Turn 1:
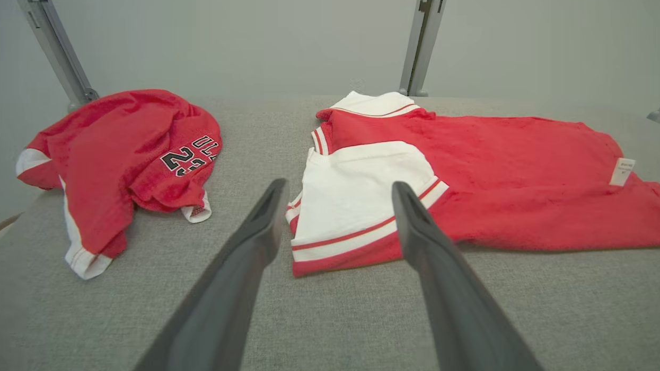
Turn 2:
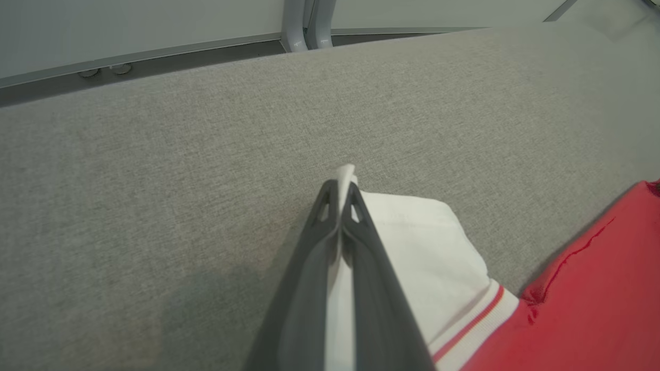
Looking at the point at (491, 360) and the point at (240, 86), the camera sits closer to the point at (491, 360).
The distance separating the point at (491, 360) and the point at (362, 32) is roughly 27 in.
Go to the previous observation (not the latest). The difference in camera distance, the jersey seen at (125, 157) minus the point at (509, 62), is -22 in.
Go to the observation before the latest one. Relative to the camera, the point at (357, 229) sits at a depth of 9 in.
